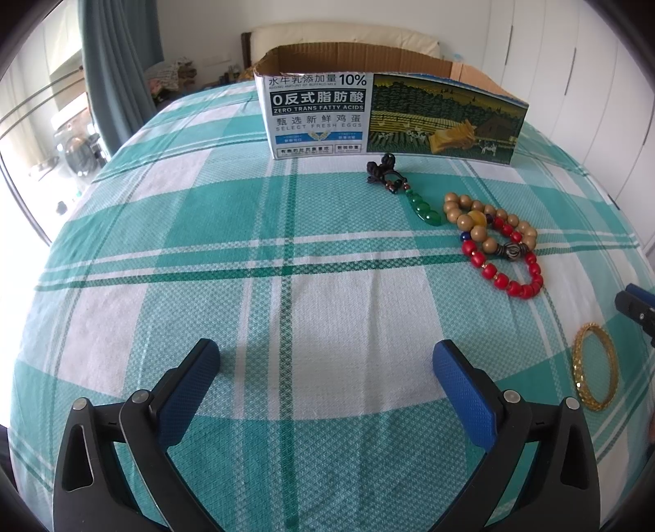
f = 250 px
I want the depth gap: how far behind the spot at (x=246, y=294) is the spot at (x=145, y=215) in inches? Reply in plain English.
Relative to the spot at (x=246, y=294), the spot at (x=145, y=215) is further back by 1.5 inches.
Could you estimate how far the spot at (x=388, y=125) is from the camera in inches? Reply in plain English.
The distance from the camera to the spot at (x=388, y=125) comes out to 6.9 inches.
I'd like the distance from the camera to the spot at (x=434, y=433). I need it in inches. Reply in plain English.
The camera is separated from the spot at (x=434, y=433) by 3.2 inches.
